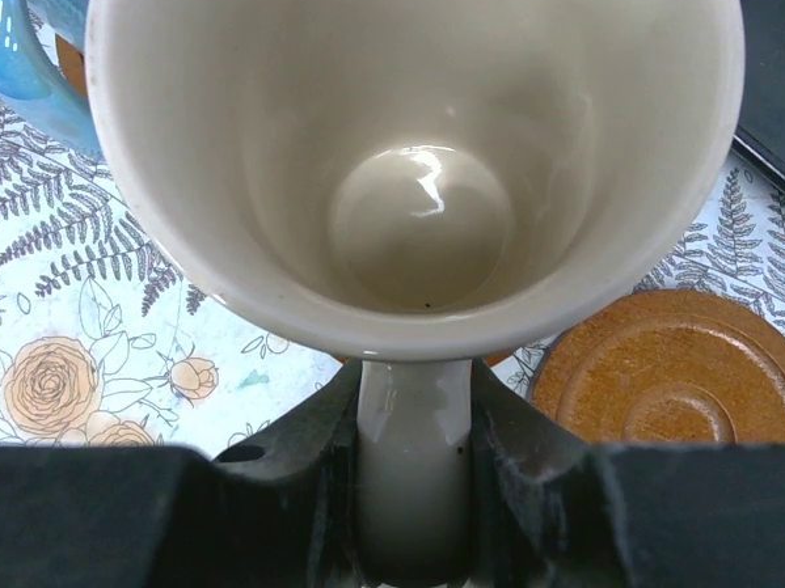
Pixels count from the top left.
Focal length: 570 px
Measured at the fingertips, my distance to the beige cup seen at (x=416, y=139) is 58 millimetres.
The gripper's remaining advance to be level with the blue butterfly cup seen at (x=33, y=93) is 41 millimetres.
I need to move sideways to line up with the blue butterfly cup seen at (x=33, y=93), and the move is 94 millimetres left.
